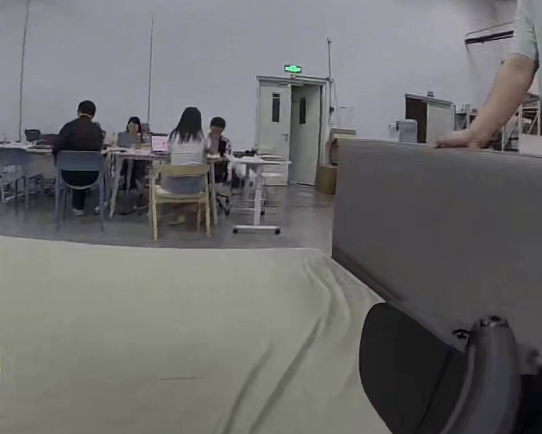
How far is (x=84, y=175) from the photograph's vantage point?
8.860 feet

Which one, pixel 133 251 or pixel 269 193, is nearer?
pixel 133 251

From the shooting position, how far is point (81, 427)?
44.0 cm

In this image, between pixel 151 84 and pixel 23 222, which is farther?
pixel 151 84

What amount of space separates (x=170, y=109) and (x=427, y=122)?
6.378 metres

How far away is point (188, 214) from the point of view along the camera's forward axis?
3785 millimetres

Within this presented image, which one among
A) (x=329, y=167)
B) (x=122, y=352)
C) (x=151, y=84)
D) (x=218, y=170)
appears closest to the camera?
(x=122, y=352)

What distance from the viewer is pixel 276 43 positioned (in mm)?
5858

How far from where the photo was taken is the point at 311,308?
3.292 feet

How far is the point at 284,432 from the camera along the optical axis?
53.7 cm

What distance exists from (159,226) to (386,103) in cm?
601.8

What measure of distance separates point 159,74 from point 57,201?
363.4 cm

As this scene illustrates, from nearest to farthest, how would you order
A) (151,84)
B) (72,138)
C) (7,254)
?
(7,254), (72,138), (151,84)

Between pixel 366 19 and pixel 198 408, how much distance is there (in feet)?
25.876

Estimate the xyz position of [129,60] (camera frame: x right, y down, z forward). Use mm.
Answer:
(-2498, -2842, 5025)

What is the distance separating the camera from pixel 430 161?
88.6 centimetres

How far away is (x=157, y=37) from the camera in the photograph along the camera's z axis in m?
5.080

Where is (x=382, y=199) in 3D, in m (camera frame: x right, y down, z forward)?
(0.396, -0.050, 1.131)

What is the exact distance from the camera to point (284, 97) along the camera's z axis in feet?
20.650

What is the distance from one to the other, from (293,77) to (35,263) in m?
6.113

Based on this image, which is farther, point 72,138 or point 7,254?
point 72,138

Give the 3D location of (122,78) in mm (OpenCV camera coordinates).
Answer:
(-2643, -2496, 5069)

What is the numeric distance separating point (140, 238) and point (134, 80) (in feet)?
12.250
